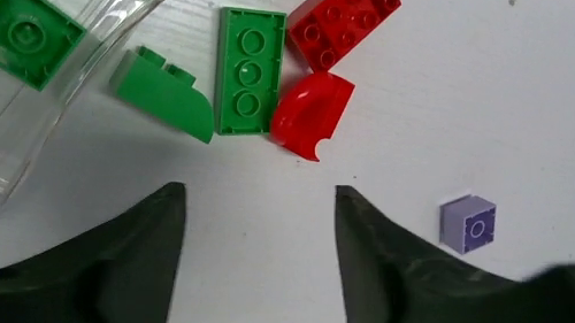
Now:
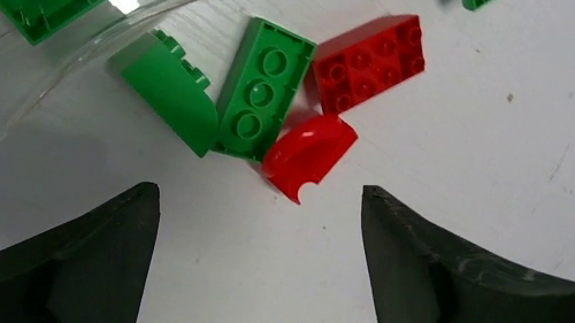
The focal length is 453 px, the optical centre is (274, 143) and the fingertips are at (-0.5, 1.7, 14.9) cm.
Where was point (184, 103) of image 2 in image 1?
[177, 103]
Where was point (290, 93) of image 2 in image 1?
[276, 64]
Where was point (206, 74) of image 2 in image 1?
[193, 71]
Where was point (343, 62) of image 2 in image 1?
[315, 22]
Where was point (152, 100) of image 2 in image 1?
[149, 107]
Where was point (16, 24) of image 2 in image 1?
[23, 79]
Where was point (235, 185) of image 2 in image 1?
[253, 159]
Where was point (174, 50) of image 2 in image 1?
[155, 60]
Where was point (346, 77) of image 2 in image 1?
[323, 34]
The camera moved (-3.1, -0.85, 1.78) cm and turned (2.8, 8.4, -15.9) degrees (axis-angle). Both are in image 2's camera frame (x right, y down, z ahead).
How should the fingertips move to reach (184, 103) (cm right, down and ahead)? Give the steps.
Same point in image 1: (177, 103)
Lens distortion: small
Corrected for the turn = (177, 103) rotated by (-2.8, -8.4, 15.9) degrees = (119, 88)
Disparity in x = 119 - 184 = -65 px
Pixels from centre = 119 - 274 = -155 px
Depth = (focal length · move right - pixels from centre · move ahead) / disparity = (453 · (-3.1) - (-155) · 1.78) / (-65) = (-1404.3 - (-275.9)) / (-65) = -1128.4 / (-65) = 17.4 cm
Right of the camera = (x - centre x) · depth / focal length = (184 - 274) · 17.4 / 453 = -3.5 cm
Down from the camera = (y - centre y) · depth / focal length = (103 - 143) · 17.4 / 453 = -1.5 cm
Offset = (right, down, depth) - fingertips = (-3.5, -1.5, 17.4) - (-0.5, 1.7, 14.9) = (-3.0, -3.2, 2.5) cm
Would the fingertips close on that exact spot? no
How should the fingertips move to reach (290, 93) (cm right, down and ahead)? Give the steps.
Same point in image 1: (276, 64)
Lens distortion: small
Corrected for the turn = (276, 64) rotated by (-2.8, -8.4, 15.9) degrees = (229, 80)
Disparity in x = 229 - 290 = -61 px
Pixels from centre = 229 - 274 = -45 px
Depth = (focal length · move right - pixels from centre · move ahead) / disparity = (453 · (-3.1) - (-45) · 1.78) / (-61) = (-1404.3 - (-80.1)) / (-61) = -1324.2 / (-61) = 21.7 cm
Right of the camera = (x - centre x) · depth / focal length = (290 - 274) · 21.7 / 453 = 0.8 cm
Down from the camera = (y - centre y) · depth / focal length = (93 - 143) · 21.7 / 453 = -2.4 cm
Offset = (right, down, depth) - fingertips = (0.8, -2.4, 21.7) - (-0.5, 1.7, 14.9) = (1.3, -4.1, 6.8) cm
Would the fingertips close on that exact spot? no
